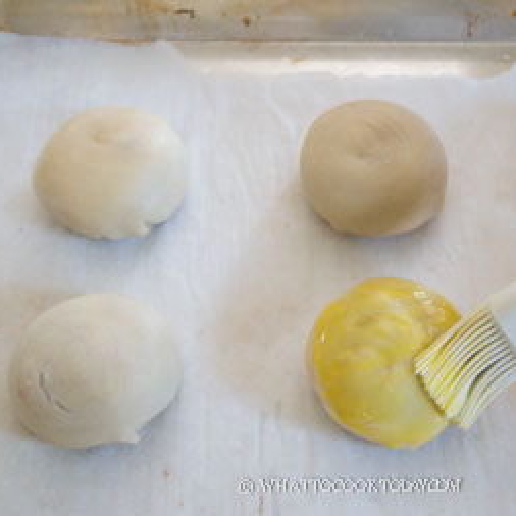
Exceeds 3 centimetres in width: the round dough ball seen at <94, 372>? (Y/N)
Y
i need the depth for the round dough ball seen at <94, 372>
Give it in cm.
34.2
